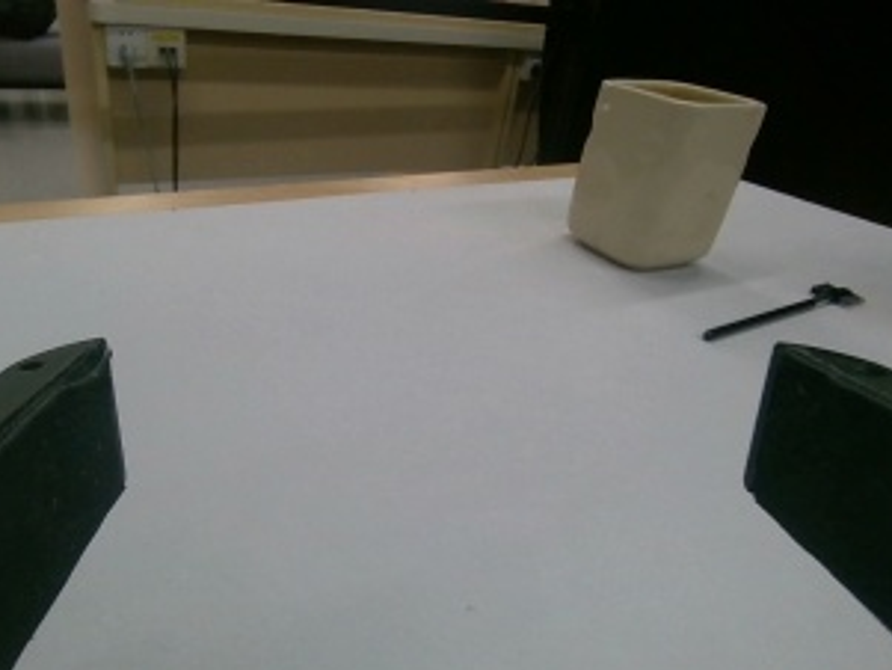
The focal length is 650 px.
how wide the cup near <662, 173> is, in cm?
About 9.9 cm.
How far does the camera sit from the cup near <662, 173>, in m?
About 0.392 m.
